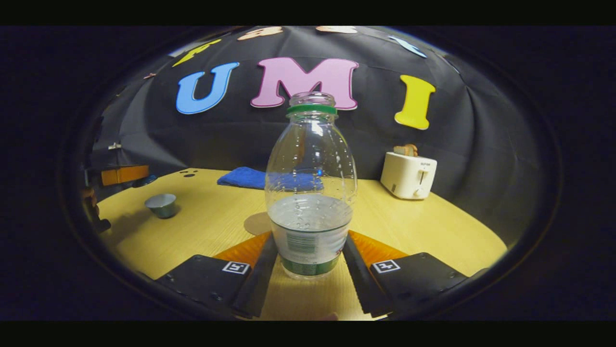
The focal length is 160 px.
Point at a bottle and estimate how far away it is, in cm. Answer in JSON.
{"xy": [311, 179], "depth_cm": 9.2}
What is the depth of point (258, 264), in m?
0.088
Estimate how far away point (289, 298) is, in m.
0.126
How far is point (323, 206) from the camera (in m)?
0.096
